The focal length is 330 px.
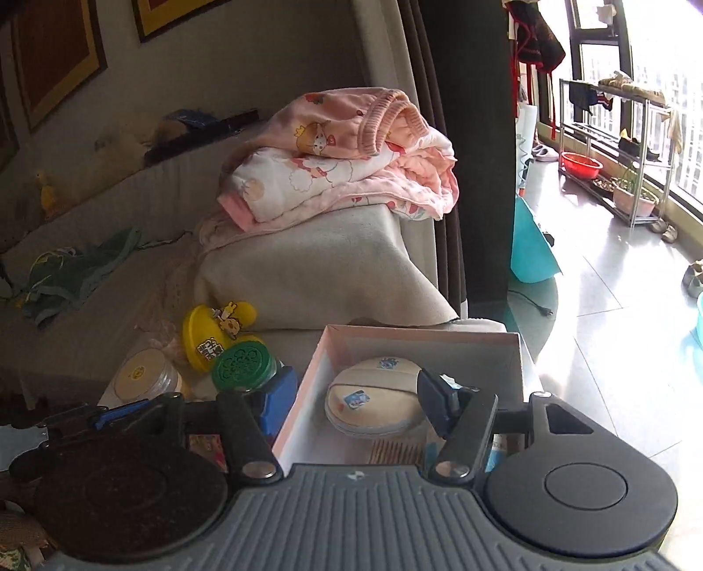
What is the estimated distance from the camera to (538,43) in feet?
2.649

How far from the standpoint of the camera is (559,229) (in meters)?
1.460

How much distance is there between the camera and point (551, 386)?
0.830m

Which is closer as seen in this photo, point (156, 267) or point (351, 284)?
point (351, 284)

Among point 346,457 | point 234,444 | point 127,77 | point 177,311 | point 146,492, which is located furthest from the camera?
point 127,77

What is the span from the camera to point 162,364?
0.288 meters

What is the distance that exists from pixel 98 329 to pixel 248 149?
677mm

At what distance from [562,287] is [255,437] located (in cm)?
136.2

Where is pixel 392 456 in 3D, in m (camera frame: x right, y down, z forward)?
(0.032, 0.137, 0.258)

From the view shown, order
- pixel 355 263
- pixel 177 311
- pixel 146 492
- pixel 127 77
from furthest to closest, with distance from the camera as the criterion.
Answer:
1. pixel 127 77
2. pixel 177 311
3. pixel 355 263
4. pixel 146 492

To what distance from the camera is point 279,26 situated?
0.797 metres

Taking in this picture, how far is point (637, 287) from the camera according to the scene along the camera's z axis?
1025 millimetres

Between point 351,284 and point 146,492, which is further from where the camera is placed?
point 351,284

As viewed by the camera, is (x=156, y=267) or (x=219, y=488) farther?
(x=156, y=267)

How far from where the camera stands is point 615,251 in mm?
1230

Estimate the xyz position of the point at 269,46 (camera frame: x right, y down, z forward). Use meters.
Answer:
(-0.289, -0.849, 0.846)

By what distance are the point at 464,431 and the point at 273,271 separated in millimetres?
331

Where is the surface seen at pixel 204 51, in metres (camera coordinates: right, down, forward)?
(-0.536, -0.877, 0.833)

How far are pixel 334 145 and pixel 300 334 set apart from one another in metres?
0.242

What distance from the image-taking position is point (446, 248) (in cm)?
80.7

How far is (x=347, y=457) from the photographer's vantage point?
11.25 inches

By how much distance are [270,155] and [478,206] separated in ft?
2.301

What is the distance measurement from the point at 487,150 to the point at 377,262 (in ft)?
2.136
